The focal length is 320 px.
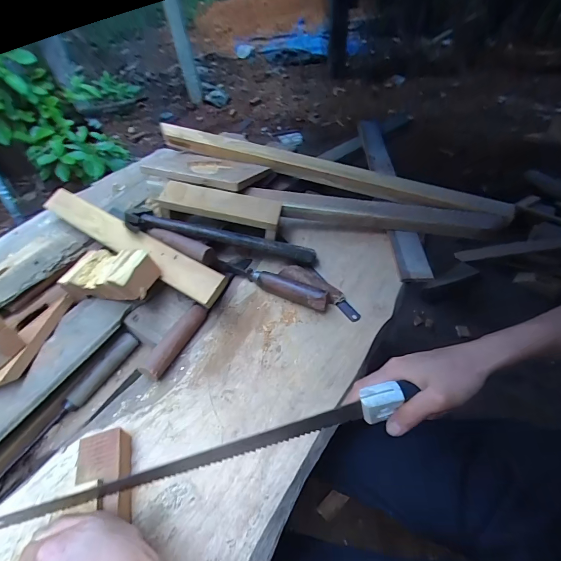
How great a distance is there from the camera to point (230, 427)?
408mm

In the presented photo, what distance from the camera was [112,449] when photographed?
368 millimetres

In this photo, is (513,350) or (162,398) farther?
(162,398)

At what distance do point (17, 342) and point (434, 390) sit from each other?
50.2 cm

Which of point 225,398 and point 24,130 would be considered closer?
point 225,398

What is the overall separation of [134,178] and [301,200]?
0.413 metres

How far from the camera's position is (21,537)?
0.350 m

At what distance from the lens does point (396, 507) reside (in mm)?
417

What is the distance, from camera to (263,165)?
2.247 ft

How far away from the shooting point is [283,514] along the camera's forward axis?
1.160ft

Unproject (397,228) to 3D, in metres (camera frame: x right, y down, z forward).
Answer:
(0.217, -0.096, 0.597)

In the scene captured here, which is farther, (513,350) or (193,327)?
(193,327)

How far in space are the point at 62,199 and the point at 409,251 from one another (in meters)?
0.659

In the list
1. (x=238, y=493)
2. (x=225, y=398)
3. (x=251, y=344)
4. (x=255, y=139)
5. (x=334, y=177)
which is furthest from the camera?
(x=255, y=139)

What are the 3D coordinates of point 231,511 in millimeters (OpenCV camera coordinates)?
(-53, 249, 349)

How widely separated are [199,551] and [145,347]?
11.29 inches

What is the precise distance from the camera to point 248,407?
423 millimetres

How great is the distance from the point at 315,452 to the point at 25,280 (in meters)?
0.491

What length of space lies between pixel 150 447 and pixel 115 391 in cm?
11.7

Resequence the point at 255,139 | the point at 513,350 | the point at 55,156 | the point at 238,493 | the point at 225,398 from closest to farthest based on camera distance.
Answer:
the point at 513,350
the point at 238,493
the point at 225,398
the point at 55,156
the point at 255,139

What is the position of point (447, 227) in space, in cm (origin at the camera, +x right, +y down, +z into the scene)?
(30.2, -9.6, 58.5)

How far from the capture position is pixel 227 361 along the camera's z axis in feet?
1.540

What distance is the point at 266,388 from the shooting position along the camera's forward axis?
437 mm
